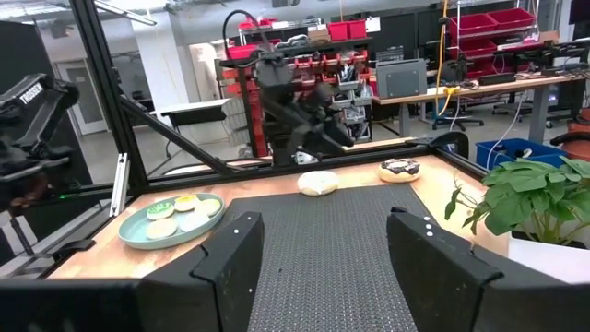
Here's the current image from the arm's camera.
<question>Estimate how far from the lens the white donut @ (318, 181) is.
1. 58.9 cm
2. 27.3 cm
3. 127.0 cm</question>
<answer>1</answer>
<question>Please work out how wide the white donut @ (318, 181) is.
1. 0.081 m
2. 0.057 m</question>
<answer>1</answer>
